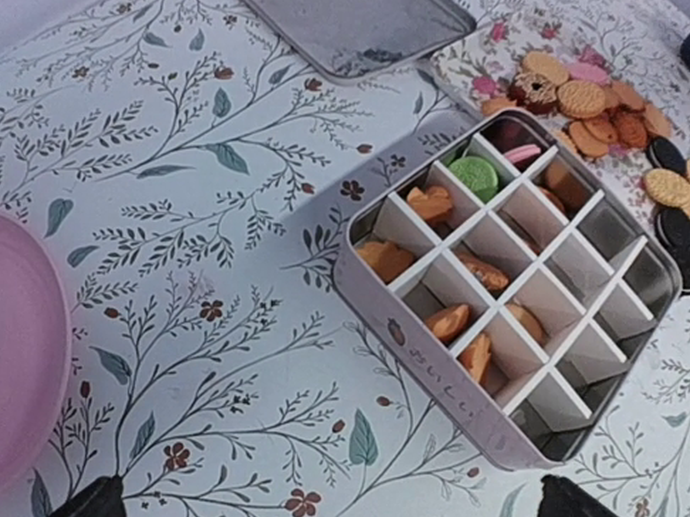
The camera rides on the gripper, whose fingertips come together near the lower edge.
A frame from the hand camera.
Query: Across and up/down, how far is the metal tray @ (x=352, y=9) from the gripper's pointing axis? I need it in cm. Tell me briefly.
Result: It's 1.9 cm right and 12.9 cm up.
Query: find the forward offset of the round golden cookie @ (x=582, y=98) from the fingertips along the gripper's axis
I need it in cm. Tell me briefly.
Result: Roughly 35.0 cm ahead of the tips.
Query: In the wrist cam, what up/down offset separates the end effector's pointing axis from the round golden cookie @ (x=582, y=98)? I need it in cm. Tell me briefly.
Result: About 6.0 cm up.
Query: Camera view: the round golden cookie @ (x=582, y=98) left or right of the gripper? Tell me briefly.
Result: The round golden cookie @ (x=582, y=98)? right.
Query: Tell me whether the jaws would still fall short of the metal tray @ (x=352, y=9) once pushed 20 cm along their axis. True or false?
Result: True.
